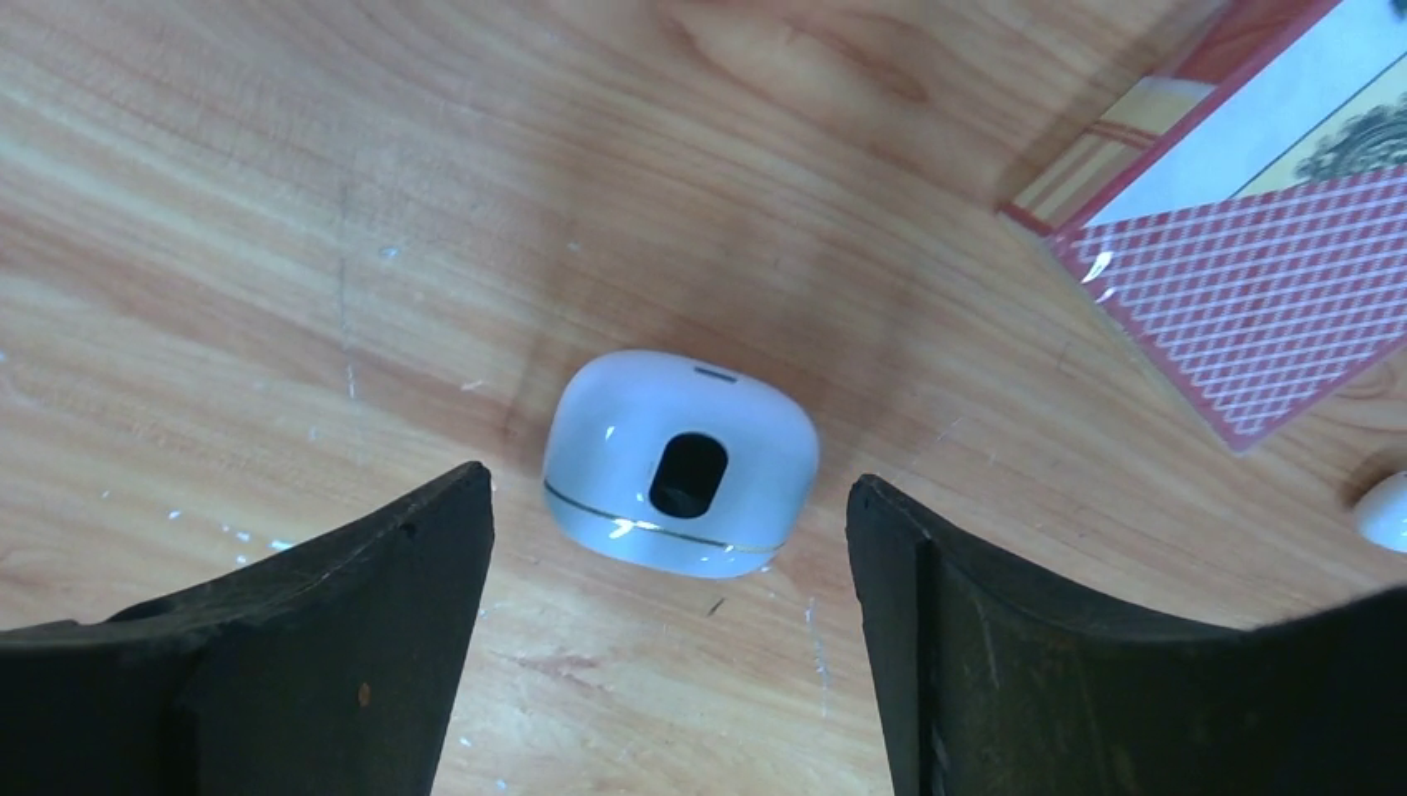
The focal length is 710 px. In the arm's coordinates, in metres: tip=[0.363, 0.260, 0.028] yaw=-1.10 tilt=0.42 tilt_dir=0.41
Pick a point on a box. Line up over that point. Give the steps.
Box: at (1213, 211)
Going straight down, the gripper lands at: (668, 480)
Offset right in the image ≈ 0.091 m
Offset up in the image ≈ 0.057 m
Image right, in the arm's axes = (cos(yaw), sin(yaw)) = (cos(-1.10), sin(-1.10)) = (0.454, -0.891)
Image up, in the arm's axes = (-sin(yaw), cos(yaw)) = (0.891, 0.454)
Move = offset right × image right + offset up × image up = 0.091 × (0.454, -0.891) + 0.057 × (0.891, 0.454) = (0.092, -0.055) m
Target = tip + move = (0.363, 0.260) + (0.092, -0.055) = (0.455, 0.205) m
Length of the move = √(0.092² + (-0.055)²) = 0.107 m
Lined up to begin with (within 0.02 m)? 0.107 ≥ 0.02, so no
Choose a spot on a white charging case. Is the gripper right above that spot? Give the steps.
White charging case: at (681, 460)
Going straight down, the gripper lands at: (668, 480)
Offset right in the image ≈ 0.003 m
Offset up in the image ≈ 0.012 m
Image right, in the arm's axes = (cos(yaw), sin(yaw)) = (cos(-1.10), sin(-1.10)) = (0.454, -0.891)
Image up, in the arm's axes = (-sin(yaw), cos(yaw)) = (0.891, 0.454)
Move = offset right × image right + offset up × image up = 0.003 × (0.454, -0.891) + 0.012 × (0.891, 0.454) = (0.012, 0.003) m
Target = tip + move = (0.363, 0.260) + (0.012, 0.003) = (0.375, 0.263) m
Length of the move = √(0.012² + 0.003²) = 0.012 m
Lined up (within 0.02 m)? 0.012 < 0.02, so yes
